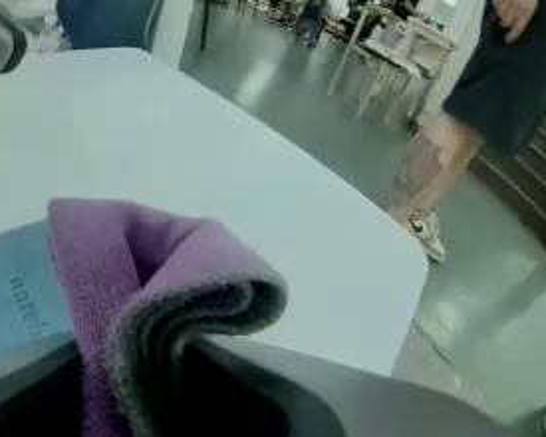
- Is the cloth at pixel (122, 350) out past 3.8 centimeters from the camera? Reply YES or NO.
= YES
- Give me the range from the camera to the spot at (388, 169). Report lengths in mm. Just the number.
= 1694
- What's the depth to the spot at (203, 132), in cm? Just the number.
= 37.6
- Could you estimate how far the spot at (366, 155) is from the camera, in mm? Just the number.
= 1717
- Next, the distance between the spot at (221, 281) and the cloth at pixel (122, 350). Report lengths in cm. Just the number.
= 3.6
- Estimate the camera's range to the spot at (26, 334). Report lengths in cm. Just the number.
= 13.2
